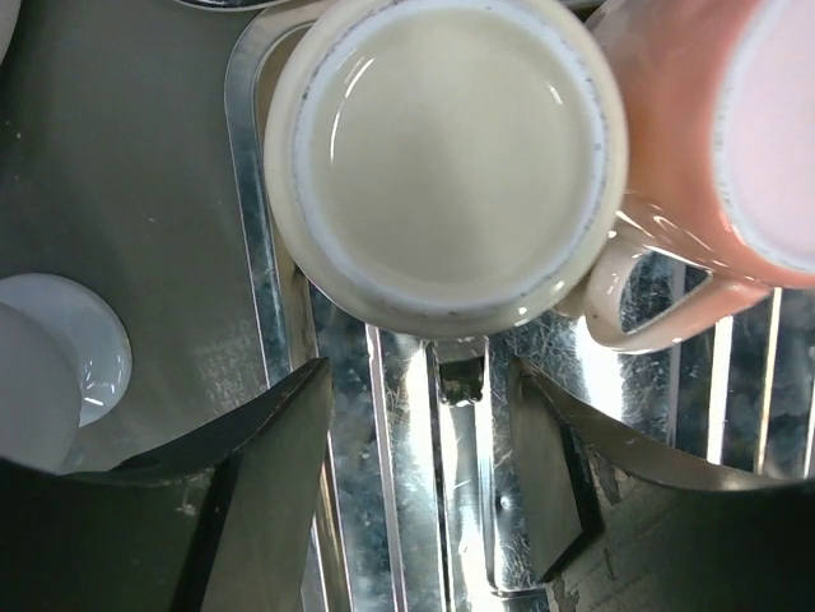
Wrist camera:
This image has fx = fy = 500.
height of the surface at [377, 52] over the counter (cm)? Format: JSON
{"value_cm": 8.5}
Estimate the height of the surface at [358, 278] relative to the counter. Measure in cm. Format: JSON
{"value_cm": 8.6}
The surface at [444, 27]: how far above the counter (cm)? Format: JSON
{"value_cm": 8.5}
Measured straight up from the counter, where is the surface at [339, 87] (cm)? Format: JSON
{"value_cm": 8.5}
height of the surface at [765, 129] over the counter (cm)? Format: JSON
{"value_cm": 9.4}
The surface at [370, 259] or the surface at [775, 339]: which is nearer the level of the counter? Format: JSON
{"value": "surface at [775, 339]"}
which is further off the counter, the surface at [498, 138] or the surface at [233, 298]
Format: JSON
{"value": "surface at [498, 138]"}
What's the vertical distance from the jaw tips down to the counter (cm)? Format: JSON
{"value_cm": 5.6}
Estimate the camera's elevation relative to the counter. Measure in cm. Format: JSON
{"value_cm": 19.6}
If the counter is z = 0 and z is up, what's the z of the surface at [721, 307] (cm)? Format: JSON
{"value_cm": 7.4}
